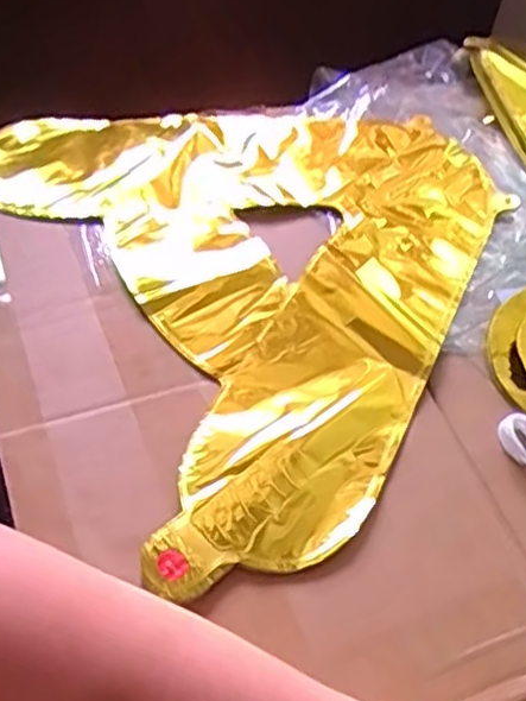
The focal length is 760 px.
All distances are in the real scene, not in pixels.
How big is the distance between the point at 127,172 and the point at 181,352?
205 mm

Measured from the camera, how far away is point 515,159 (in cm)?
62.3

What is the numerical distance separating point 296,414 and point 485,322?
15.2 cm

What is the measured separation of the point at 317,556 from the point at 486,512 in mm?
102

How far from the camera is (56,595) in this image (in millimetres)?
278

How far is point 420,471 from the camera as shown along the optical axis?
43.0cm

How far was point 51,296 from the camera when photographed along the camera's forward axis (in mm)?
497

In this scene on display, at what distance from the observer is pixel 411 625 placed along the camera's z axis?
1.233 ft

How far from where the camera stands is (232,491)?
0.412 m

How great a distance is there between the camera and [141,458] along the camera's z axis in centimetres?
42.7

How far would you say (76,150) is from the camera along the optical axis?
0.603m

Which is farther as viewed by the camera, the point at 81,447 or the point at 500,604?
the point at 81,447

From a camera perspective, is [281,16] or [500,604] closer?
[500,604]

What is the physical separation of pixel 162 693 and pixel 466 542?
0.647ft

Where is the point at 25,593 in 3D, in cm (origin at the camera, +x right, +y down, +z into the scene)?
(-8.7, 8.9, 27.3)

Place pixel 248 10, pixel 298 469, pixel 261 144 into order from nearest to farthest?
pixel 298 469 < pixel 261 144 < pixel 248 10

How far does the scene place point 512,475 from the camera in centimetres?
43.6

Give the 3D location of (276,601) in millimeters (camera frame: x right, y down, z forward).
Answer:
(7, 129, 381)

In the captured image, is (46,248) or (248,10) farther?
(248,10)

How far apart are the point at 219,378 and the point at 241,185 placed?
197 millimetres

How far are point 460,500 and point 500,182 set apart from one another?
29.2cm

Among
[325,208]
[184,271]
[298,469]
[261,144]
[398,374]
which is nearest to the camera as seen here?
[298,469]

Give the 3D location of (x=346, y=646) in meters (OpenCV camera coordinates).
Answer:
(0.042, 0.149, 0.371)
